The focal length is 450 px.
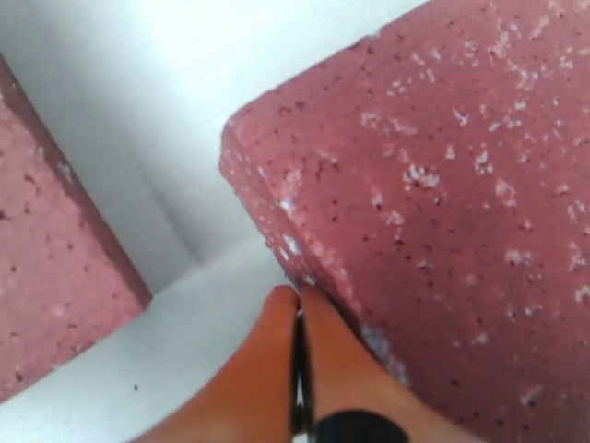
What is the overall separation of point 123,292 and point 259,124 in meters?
0.046

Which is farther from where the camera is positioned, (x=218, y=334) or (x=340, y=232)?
(x=218, y=334)

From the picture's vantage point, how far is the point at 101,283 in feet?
0.314

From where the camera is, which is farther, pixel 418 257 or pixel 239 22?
pixel 239 22

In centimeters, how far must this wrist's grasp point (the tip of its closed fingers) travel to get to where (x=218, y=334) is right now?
3.9

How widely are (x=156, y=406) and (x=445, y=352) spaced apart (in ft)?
0.295

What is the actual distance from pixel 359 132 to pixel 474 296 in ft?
0.147

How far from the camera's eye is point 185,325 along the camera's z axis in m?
0.144

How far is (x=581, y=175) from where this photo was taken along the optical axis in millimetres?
113

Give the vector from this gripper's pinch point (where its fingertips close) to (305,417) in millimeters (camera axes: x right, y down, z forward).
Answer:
(1, 16, -18)

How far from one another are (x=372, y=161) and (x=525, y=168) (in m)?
0.038

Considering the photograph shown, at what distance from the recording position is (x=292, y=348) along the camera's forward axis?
0.290ft

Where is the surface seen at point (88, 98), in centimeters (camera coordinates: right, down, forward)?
(-6.5, -3.2, 14.5)

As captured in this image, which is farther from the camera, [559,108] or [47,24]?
[47,24]

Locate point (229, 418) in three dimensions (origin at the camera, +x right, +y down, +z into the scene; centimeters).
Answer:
(-0.9, 3.0, 6.3)

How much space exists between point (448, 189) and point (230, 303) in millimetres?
80

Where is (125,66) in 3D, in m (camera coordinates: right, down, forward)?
(-0.055, -0.044, 0.149)

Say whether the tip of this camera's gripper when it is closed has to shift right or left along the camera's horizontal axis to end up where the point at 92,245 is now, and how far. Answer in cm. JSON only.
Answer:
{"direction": "left", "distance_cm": 4.4}

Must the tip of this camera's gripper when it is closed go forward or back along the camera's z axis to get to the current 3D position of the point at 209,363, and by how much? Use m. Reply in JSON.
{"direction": "forward", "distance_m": 0.025}

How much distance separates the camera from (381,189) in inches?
4.01

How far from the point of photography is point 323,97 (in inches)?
4.06

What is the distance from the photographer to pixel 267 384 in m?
0.073

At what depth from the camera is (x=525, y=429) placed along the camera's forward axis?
0.332ft

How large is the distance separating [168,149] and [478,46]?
0.316 feet

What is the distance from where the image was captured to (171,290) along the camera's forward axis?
0.144m
